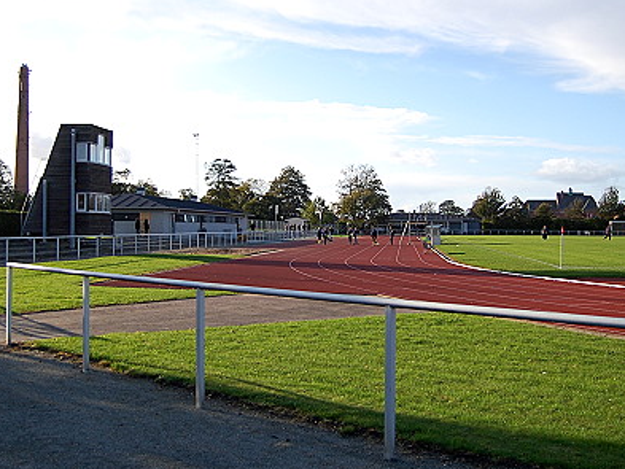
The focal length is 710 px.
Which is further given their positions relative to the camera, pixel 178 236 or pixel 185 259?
pixel 178 236

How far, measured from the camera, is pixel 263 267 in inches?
1112

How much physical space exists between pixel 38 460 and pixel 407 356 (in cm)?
461

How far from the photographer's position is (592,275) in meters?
25.1

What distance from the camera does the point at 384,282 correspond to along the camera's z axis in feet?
73.6

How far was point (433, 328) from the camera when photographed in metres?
10.5

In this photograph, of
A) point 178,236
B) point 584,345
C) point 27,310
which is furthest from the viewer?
point 178,236

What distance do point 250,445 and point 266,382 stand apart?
1849 mm

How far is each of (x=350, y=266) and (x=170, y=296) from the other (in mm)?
16076

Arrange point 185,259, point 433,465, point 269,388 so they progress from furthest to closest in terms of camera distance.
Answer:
point 185,259 > point 269,388 > point 433,465

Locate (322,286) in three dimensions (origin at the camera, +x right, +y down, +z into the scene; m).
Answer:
(0.27, 1.52, 20.67)

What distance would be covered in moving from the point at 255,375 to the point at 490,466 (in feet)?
9.81

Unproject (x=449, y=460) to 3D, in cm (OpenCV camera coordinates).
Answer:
(94, 156, 502)

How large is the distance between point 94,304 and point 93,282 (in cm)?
525

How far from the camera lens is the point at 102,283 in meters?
18.8

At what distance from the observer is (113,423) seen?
224 inches

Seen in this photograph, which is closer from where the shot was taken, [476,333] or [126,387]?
[126,387]

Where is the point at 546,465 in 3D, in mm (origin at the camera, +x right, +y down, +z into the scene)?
(1569, 1550, 4898)

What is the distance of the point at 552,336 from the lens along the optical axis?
1015cm

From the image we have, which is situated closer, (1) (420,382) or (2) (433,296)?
(1) (420,382)

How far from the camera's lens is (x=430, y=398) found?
659 cm

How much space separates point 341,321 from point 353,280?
38.7ft

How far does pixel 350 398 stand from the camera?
6.54 metres
